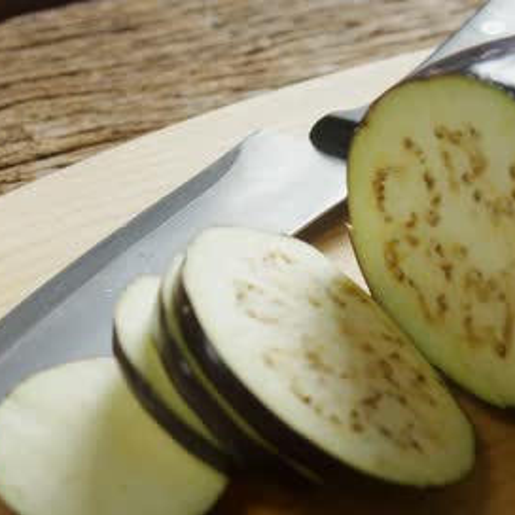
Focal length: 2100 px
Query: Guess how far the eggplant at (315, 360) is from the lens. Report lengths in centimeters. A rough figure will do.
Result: 49 cm
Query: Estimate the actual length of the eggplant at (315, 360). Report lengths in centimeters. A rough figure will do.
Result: 8 cm
